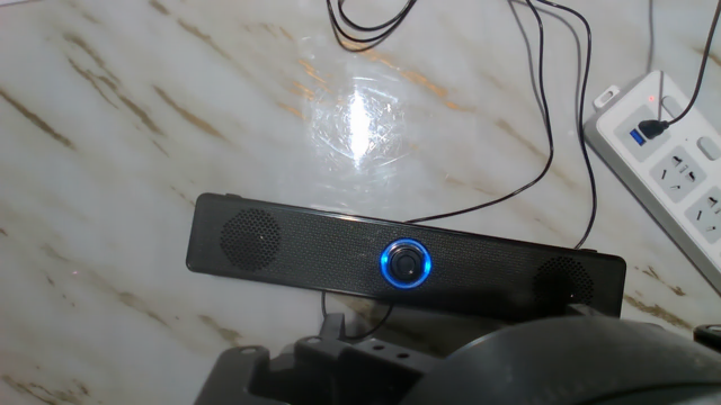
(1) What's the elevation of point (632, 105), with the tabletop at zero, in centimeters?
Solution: 2.9 cm
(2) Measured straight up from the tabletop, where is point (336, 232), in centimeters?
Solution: 5.8 cm
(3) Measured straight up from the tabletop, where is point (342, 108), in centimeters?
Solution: 0.0 cm
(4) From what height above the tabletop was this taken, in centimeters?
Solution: 42.7 cm
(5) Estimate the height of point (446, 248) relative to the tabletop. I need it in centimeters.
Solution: 5.7 cm
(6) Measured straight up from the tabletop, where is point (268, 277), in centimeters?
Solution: 6.0 cm
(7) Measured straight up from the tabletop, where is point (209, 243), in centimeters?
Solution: 5.9 cm
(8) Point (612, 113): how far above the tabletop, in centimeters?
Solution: 2.9 cm
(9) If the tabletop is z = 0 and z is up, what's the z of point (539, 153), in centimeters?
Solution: 0.0 cm
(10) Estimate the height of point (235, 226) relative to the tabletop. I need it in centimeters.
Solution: 5.9 cm
